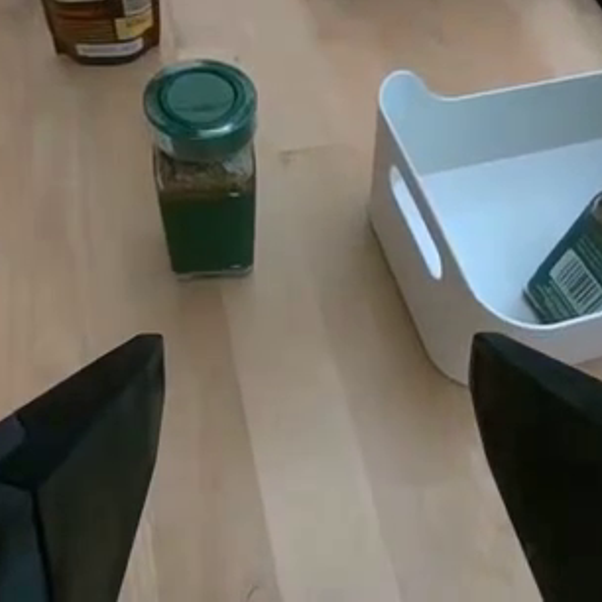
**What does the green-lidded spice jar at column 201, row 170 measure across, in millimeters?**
41 millimeters

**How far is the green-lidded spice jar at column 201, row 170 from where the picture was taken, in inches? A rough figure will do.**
10 inches

